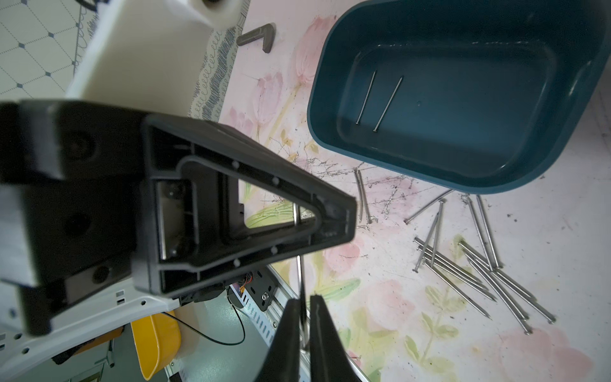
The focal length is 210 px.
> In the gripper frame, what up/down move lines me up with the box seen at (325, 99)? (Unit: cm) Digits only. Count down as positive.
-5
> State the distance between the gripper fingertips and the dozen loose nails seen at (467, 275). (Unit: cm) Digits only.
24
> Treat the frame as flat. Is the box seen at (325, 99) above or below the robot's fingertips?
Above
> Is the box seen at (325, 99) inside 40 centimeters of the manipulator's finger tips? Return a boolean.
True
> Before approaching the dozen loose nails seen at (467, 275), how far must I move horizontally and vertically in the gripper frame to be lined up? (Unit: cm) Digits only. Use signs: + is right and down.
18, 10
